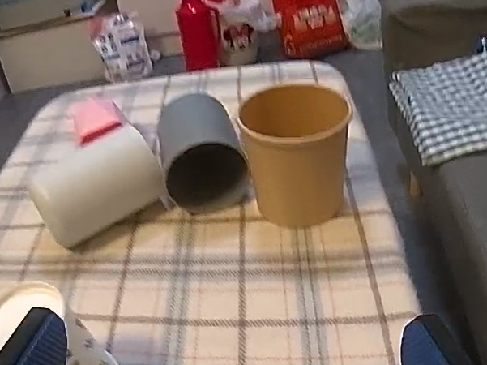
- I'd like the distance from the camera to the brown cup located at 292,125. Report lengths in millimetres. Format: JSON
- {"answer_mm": 414}
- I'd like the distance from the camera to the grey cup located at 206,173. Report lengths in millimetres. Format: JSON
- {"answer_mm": 452}
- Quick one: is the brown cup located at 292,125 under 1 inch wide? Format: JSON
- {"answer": false}
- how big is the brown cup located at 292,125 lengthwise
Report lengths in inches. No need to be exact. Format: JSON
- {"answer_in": 5}
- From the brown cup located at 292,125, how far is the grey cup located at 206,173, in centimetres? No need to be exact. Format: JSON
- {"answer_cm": 9}
